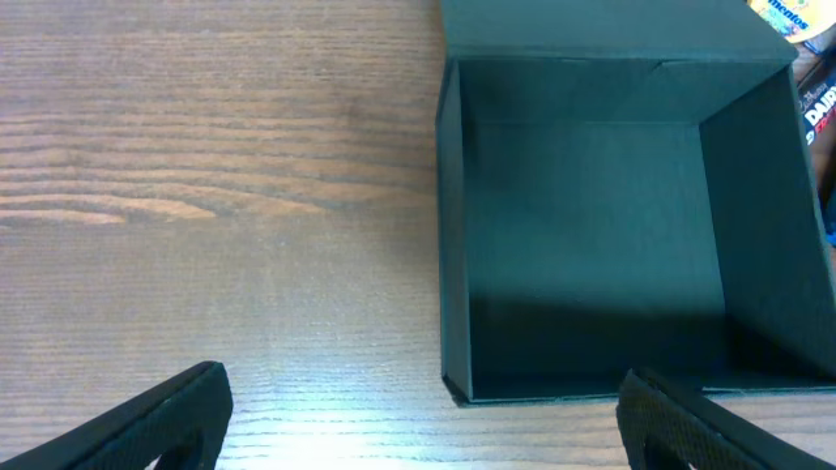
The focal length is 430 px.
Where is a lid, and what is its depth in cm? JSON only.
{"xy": [686, 30], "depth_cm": 25.1}
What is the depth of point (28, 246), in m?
0.28
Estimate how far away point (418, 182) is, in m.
0.30
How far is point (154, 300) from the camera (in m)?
0.27
